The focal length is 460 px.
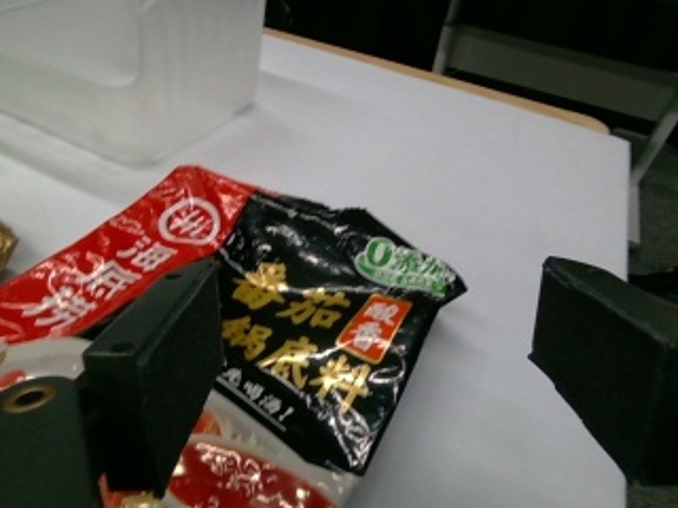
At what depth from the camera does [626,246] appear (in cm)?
27.1

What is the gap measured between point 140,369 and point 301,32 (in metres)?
2.146

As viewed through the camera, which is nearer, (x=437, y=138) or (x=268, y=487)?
(x=268, y=487)

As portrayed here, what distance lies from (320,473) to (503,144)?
0.964 feet

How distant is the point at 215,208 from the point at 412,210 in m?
0.119

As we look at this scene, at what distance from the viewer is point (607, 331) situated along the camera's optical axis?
74 millimetres

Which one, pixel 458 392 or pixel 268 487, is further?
pixel 458 392

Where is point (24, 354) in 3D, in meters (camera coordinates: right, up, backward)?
(-0.093, -0.030, -0.134)

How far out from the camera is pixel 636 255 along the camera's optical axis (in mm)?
1345

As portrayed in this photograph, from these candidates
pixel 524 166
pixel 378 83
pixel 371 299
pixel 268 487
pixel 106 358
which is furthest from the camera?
pixel 378 83

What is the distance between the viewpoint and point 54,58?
1.043 feet

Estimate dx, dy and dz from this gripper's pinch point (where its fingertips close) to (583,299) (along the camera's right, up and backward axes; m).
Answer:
(0.033, -0.001, 0.033)

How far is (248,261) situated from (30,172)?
161 mm

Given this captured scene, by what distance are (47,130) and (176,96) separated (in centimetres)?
9.4

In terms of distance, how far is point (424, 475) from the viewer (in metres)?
0.160

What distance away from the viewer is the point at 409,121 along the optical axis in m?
0.360

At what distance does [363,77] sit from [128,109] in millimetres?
231

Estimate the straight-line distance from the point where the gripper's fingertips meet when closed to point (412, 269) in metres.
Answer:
0.077

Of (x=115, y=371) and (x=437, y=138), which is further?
(x=437, y=138)

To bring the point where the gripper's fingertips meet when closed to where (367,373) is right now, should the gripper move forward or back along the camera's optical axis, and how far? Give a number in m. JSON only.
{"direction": "forward", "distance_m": 0.040}

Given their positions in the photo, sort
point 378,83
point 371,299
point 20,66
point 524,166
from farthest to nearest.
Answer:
point 378,83
point 524,166
point 20,66
point 371,299

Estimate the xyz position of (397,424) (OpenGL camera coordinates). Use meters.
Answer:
(0.022, -0.064, -0.173)

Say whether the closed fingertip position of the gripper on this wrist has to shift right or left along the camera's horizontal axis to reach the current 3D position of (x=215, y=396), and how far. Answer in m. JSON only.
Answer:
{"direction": "left", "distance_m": 0.045}

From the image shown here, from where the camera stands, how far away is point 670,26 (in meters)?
1.454

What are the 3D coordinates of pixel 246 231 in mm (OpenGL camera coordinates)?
(-40, 10, -200)

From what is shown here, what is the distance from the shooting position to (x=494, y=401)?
0.608 feet

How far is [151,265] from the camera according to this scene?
0.594 feet
